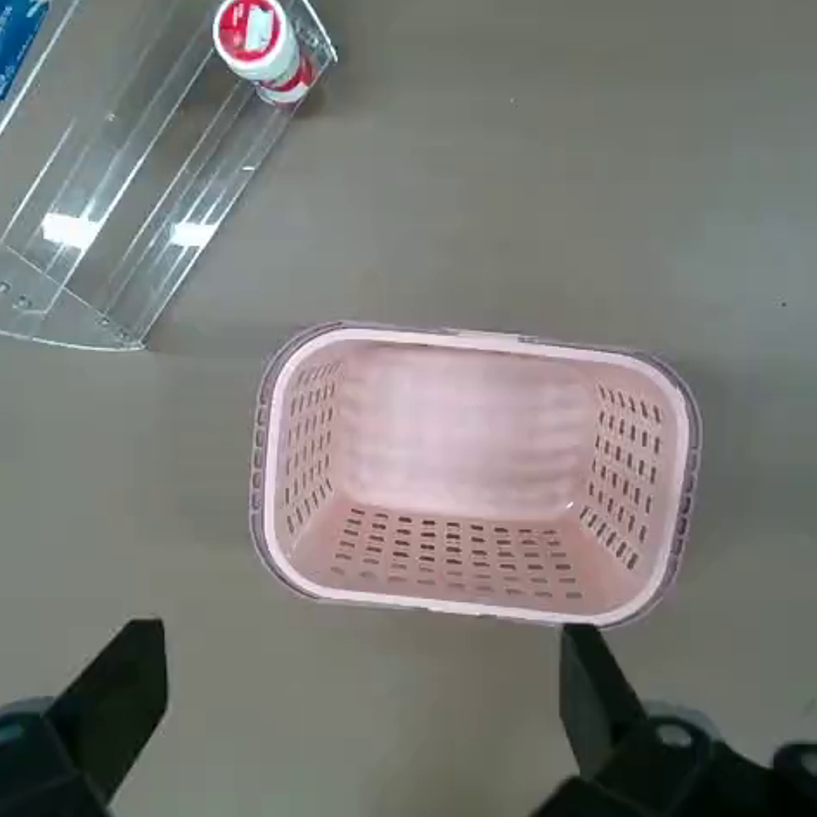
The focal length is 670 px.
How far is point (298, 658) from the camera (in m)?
0.673
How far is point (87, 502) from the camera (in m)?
0.657
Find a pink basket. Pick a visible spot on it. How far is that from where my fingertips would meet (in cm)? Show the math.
Where the fingertips would meet: pixel (367, 632), depth ~ 15.6 cm
Pink basket: pixel (452, 473), depth ~ 63.2 cm
Ahead = object depth - fingertip depth = 63.2 - 15.6 = 47.6 cm
Right of the fingertips ~ 5.5 cm
Down from the fingertips ~ 0.4 cm
Total distance = sqrt(ahead**2 + right**2 + down**2) = sqrt(47.6**2 + 5.5**2 + 0.4**2) = 47.9 cm
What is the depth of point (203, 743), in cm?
69.3
